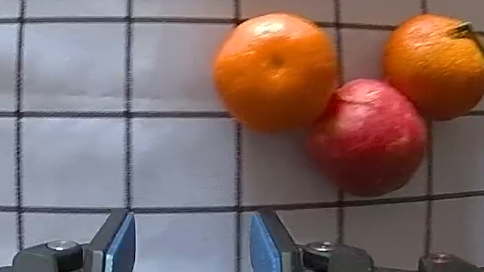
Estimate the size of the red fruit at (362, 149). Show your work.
True size ≈ 3.9 cm
Opposite edges: (338, 186), (400, 93)
Apparent size = √((400 − 338)² + (186 − 93)²) = 112 px
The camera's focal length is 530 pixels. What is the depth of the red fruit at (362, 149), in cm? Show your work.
Depth = focal length × true size / apparent size = 530 × 3.9 / 112 = 18.5 cm
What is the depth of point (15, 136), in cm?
19.1
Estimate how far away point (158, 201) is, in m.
0.20
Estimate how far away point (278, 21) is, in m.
0.17
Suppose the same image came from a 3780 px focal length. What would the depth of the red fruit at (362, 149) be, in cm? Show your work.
Depth = focal length × true size / apparent size = 3780 × 3.9 / 112 = 131.6 cm
